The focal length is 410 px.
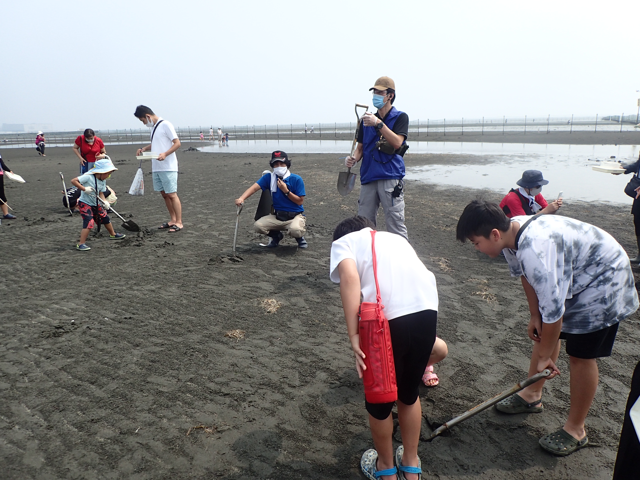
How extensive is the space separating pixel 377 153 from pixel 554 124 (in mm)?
72333

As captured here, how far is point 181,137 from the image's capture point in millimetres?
57750

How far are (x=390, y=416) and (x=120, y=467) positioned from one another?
1.68 metres

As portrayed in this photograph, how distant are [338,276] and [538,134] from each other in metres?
41.4

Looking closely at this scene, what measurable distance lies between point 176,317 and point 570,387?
3656 millimetres

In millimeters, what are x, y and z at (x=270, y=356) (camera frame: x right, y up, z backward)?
(-447, -1059, -3693)

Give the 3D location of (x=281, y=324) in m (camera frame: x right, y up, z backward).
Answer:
(-0.41, -0.89, -4.27)

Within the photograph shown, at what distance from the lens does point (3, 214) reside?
9211 mm

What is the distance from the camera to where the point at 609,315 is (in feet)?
7.45

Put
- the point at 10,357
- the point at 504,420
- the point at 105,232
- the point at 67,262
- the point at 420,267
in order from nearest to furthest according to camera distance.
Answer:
the point at 420,267, the point at 504,420, the point at 10,357, the point at 67,262, the point at 105,232

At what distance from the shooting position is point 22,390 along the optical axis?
3.19m

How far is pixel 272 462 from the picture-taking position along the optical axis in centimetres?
254

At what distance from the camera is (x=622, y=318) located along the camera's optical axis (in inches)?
87.4

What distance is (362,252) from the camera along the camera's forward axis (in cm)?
212

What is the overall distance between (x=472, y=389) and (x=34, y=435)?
3.17m

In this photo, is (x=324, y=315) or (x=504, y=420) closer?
(x=504, y=420)

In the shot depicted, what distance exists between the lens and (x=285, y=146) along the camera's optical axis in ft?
118

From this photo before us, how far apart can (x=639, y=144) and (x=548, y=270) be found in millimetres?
30183

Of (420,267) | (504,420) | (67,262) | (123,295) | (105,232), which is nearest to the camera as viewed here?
(420,267)

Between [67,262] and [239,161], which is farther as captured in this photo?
[239,161]

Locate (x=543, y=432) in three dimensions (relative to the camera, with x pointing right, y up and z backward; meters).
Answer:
(1.54, -1.32, -2.78)

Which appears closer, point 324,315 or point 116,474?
point 116,474

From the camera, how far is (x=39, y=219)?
28.8 feet
